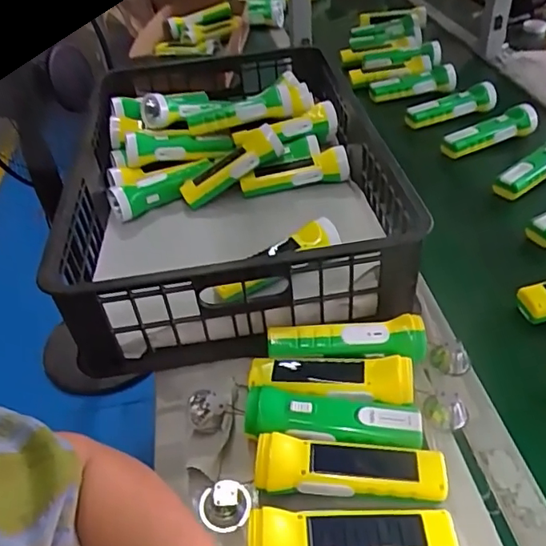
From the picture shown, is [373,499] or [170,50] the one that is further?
[170,50]

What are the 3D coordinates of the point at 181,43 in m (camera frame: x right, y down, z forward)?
(-0.210, -0.526, 1.256)

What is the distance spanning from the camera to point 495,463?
509 mm

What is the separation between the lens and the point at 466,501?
480 mm

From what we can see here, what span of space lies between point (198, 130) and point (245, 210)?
5.85 inches

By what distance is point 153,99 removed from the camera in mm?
842

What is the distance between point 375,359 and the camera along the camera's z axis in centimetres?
55.0

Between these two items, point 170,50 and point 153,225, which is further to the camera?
point 170,50

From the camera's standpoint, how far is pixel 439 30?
1.461m

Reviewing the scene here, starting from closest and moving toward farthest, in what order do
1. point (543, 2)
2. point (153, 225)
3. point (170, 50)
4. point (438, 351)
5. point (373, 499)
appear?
point (373, 499) → point (438, 351) → point (153, 225) → point (170, 50) → point (543, 2)

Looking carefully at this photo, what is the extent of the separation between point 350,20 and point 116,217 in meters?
1.747

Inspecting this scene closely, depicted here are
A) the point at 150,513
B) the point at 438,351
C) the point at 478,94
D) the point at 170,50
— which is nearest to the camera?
the point at 150,513

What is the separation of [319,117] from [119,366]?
51.2 cm

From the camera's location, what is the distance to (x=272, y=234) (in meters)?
0.823

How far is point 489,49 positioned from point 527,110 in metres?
0.591

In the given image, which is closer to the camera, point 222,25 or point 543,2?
point 222,25

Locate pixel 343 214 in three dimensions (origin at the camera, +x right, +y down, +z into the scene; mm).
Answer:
(108, -88, 832)

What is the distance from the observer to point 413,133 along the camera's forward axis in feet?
3.439

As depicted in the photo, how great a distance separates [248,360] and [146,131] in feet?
1.463

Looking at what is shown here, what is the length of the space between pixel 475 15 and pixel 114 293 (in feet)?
4.934

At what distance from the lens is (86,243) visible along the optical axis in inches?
27.22

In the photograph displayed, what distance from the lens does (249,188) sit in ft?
2.751

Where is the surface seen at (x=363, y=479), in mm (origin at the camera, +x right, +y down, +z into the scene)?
(77, 176, 467)
